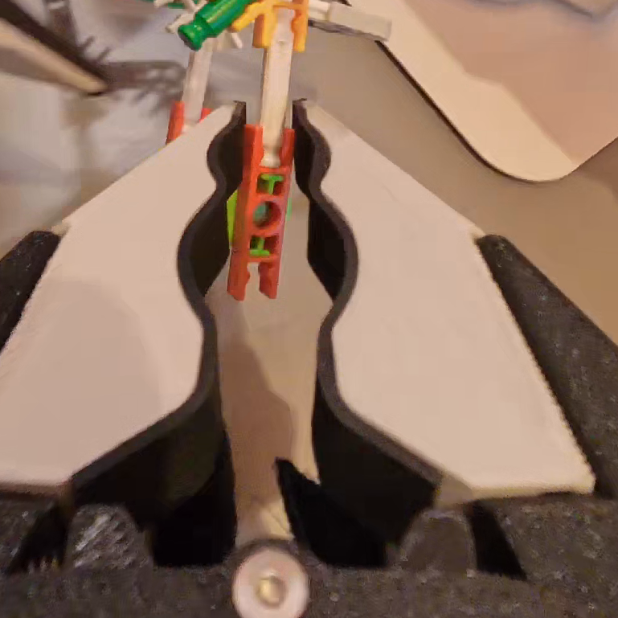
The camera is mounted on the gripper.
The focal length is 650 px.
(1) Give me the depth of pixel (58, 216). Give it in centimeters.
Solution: It's 20.7 cm away.
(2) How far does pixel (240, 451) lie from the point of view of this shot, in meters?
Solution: It's roughly 0.205 m from the lens.
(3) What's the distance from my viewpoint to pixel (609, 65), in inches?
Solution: About 11.0 in.
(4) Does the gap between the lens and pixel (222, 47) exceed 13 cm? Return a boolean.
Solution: true
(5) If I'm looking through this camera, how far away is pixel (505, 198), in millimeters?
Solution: Close to 252 mm.
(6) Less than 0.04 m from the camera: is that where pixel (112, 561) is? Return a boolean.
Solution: false
